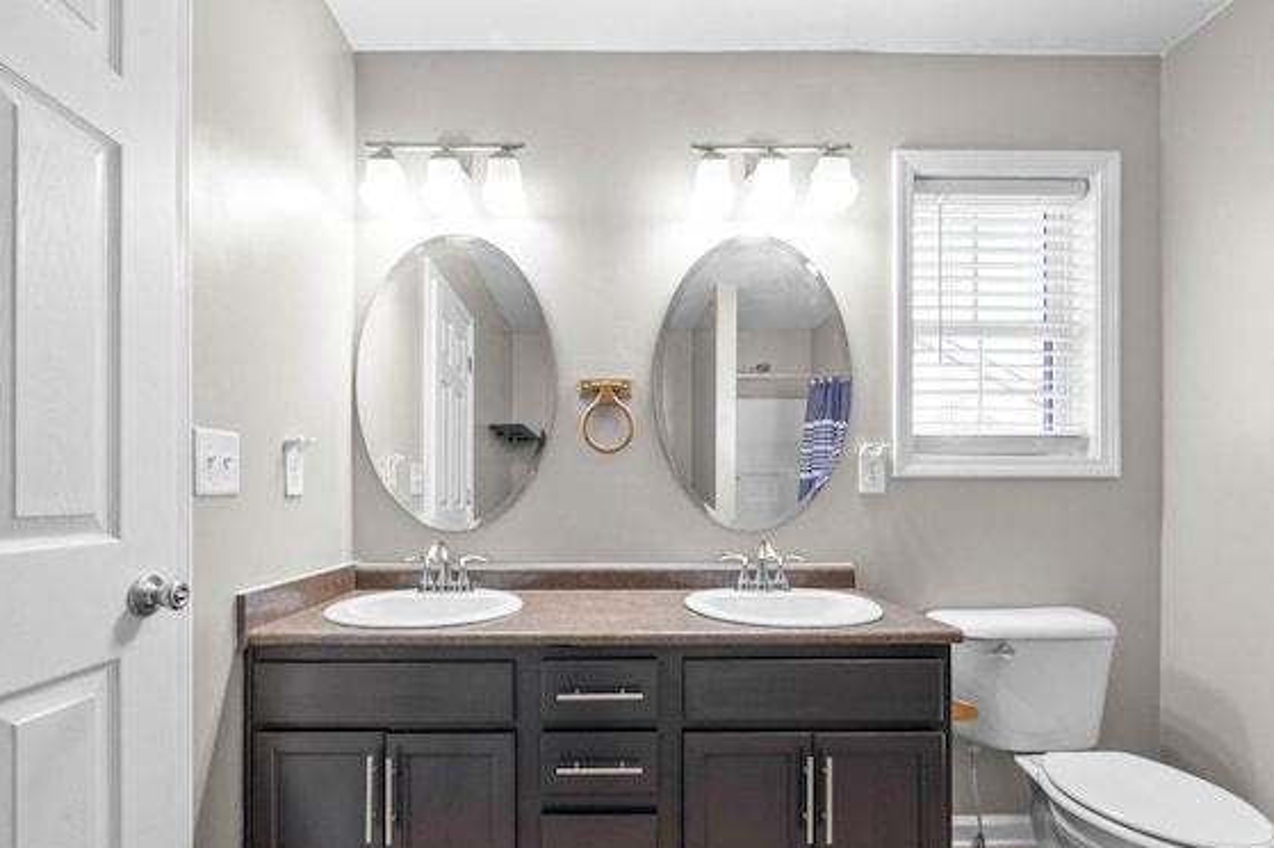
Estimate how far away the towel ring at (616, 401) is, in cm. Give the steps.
Opposite edges: (608, 377), (608, 455)
Actual span ≈ 23.0 cm
Span in pixels = 455 - 377 = 78 px
Focal length ≈ 690 px
Depth = focal length * actual span / span in pixels = 690 * 23.0 / 78 = 203.5 cm
